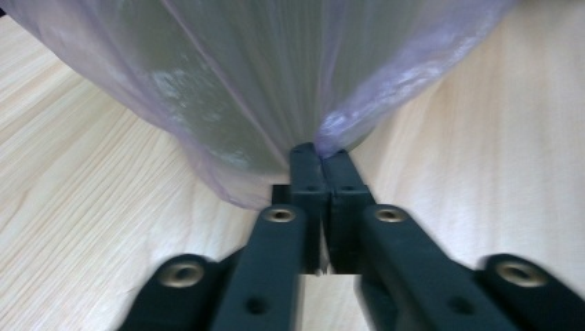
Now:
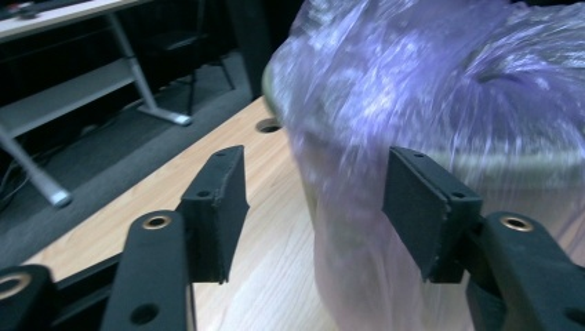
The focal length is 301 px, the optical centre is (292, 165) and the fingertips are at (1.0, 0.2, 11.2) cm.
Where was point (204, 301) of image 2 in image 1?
out of view
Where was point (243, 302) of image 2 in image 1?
[54, 180]
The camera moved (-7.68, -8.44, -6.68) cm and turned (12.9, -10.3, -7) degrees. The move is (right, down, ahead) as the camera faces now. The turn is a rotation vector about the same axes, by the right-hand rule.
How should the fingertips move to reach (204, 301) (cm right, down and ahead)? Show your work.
Match in image 1: out of view, so can't triangulate
Estimated depth ≈ 28.8 cm
Right of the camera = (x - centre x) · depth / focal length = (204 - 292) · 28.8 / 301 = -8.4 cm
Down from the camera = (y - centre y) · depth / focal length = (301 - 165) · 28.8 / 301 = 13.0 cm
Offset = (right, down, depth) - fingertips = (-8.4, 13.0, 28.8) - (1.0, 0.2, 11.2) = (-9.4, 12.8, 17.6) cm
Is that point where the fingertips would close? no
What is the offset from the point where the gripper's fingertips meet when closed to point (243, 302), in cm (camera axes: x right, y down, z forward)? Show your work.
Match in image 1: (54, 180)
Lens distortion: small
Without the rotation = (54, 180) rotated by (-12.9, 10.3, 7) degrees = (123, 220)
Parallax in x = 123 - 243 = -120 px
Pixels from centre = 123 - 292 = -169 px
Depth = (focal length · move right - pixels from centre · move ahead) / parallax = (301 · (-7.68) - (-169) · (-6.68)) / (-120) = (-2311.68 - 1128.92) / (-120) = -3440.6 / (-120) = 28.7 cm
Right of the camera = (x - centre x) · depth / focal length = (243 - 292) · 28.7 / 301 = -4.7 cm
Down from the camera = (y - centre y) · depth / focal length = (302 - 165) · 28.7 / 301 = 13.1 cm
Offset = (right, down, depth) - fingertips = (-4.7, 13.1, 28.7) - (1.0, 0.2, 11.2) = (-5.7, 12.9, 17.5) cm
Is that point where the fingertips would close? no
